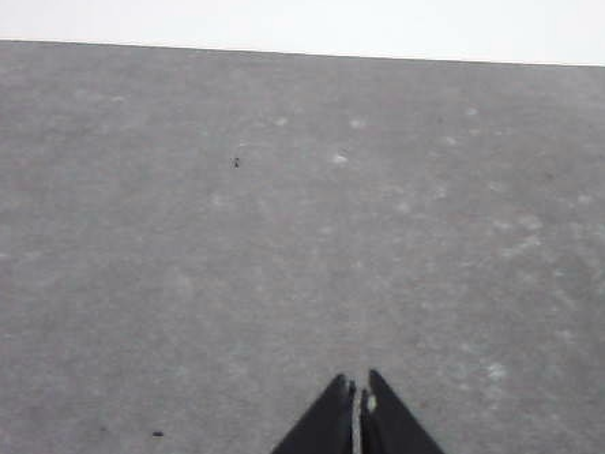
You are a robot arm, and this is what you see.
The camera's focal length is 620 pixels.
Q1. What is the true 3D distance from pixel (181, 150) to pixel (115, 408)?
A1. Close to 10.3 inches.

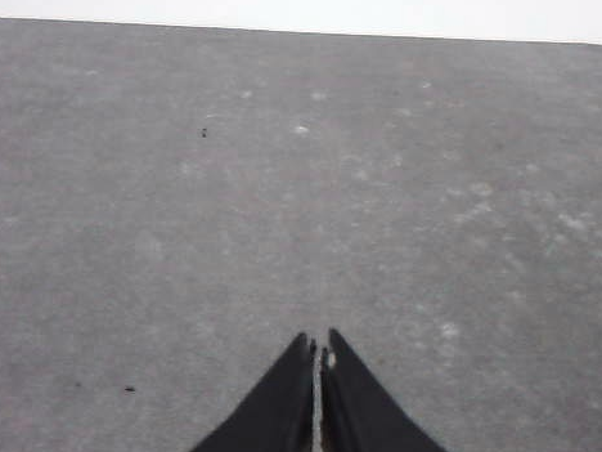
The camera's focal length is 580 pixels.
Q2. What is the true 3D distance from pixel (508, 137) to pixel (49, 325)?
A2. Close to 14.8 inches.

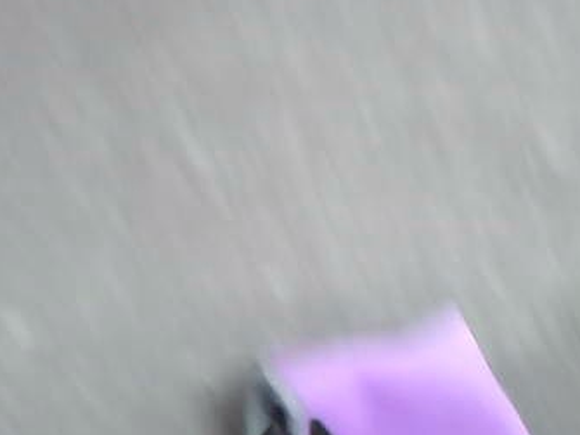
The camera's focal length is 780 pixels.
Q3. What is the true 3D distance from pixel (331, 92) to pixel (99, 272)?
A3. Close to 8.9 inches.

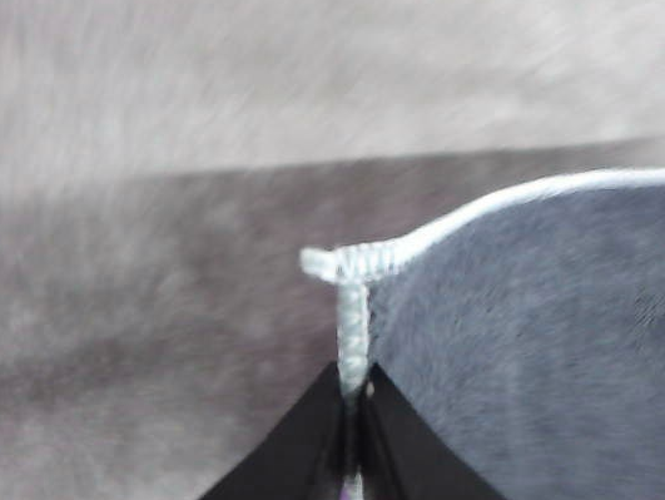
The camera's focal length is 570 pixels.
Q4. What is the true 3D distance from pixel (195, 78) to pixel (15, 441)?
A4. Close to 4.0 inches.

